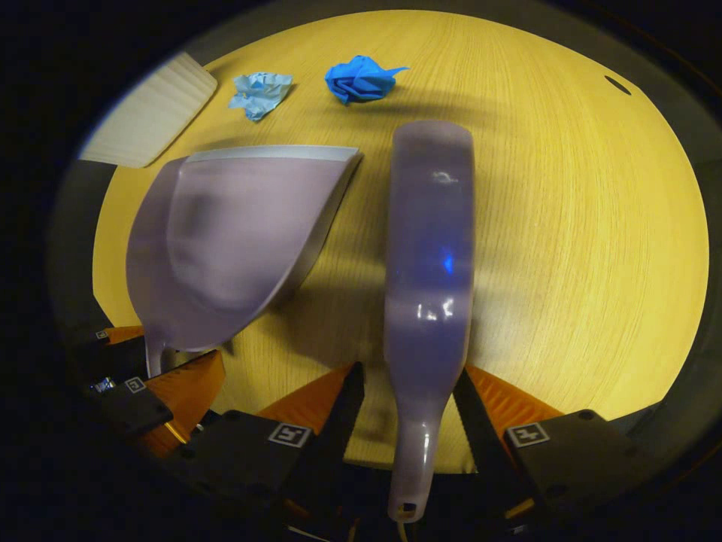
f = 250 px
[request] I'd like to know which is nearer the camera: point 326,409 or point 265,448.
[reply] Point 265,448
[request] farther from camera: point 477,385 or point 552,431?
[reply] Point 477,385
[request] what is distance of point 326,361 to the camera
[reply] 17.6 centimeters
